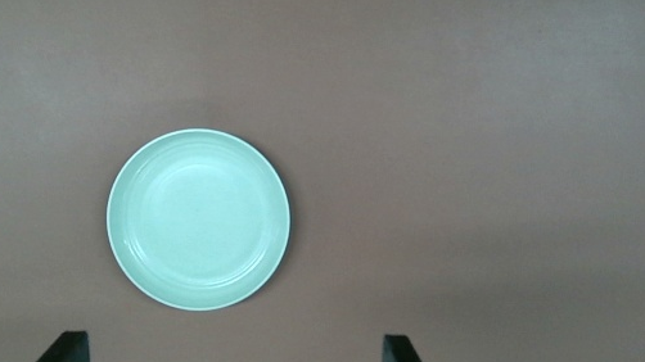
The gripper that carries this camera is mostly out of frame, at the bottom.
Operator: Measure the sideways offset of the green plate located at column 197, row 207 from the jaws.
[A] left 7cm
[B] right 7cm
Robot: [A] left 7cm
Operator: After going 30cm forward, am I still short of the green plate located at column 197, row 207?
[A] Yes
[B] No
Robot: [A] Yes
